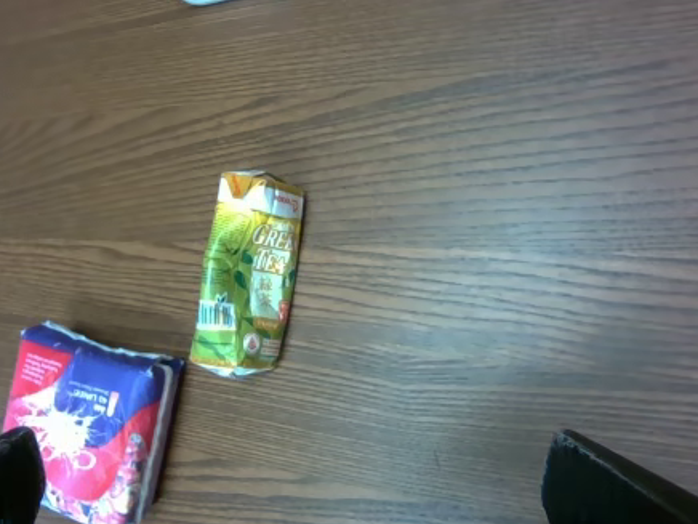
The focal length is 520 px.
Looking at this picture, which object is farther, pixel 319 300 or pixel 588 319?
pixel 319 300

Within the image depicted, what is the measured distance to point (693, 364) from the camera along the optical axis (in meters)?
0.312

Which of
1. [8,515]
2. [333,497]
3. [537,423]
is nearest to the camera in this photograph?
[8,515]

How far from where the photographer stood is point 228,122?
1.379ft

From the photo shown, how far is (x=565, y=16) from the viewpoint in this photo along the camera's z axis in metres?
0.359

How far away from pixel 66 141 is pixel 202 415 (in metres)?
0.292

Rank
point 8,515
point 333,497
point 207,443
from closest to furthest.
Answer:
point 8,515 < point 333,497 < point 207,443

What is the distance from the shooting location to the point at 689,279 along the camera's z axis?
0.318 meters

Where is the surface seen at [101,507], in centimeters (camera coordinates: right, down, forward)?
(-17.2, 17.1, 34.1)

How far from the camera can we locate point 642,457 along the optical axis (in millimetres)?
311

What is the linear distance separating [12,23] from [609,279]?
60.8cm

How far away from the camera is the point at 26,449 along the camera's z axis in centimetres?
8.4

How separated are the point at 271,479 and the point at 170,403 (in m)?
0.094

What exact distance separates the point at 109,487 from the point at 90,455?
26mm

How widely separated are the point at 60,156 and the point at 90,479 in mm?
300

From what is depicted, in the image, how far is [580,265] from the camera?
335 mm

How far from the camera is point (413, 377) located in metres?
0.352

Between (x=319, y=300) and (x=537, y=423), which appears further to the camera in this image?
(x=319, y=300)

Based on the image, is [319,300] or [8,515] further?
[319,300]

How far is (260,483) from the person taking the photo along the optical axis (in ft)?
1.212

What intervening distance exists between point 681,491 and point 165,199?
415 millimetres

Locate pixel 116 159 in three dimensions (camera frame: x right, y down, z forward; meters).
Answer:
(-0.211, -0.093, 0.448)

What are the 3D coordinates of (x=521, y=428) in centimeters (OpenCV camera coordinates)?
(10.4, 10.2, 33.0)
